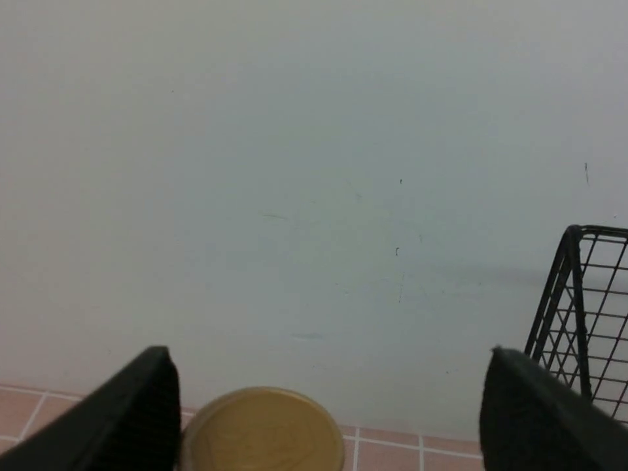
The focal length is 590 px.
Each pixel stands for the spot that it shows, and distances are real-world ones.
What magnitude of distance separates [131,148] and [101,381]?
0.203 metres

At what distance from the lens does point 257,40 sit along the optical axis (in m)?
0.318

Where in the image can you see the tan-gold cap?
(265,432)

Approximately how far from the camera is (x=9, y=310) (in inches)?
17.09

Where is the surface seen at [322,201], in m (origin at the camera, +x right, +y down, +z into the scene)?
(0.005, -0.021, 0.360)

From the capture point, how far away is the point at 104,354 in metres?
0.445

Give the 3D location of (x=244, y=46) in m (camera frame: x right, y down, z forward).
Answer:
(-0.037, -0.102, 0.321)

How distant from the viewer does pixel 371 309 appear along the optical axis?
39.5 centimetres

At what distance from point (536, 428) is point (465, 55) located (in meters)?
0.256

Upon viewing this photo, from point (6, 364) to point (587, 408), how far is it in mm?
472

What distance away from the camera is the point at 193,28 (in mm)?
319

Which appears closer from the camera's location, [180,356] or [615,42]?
[615,42]

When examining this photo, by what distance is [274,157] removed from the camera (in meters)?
0.349

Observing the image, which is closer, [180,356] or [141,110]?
[141,110]

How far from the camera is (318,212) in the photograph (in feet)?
1.193

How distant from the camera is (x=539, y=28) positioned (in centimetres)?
30.2

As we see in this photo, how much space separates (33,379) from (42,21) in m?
0.279

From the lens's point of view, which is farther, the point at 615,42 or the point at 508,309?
the point at 508,309
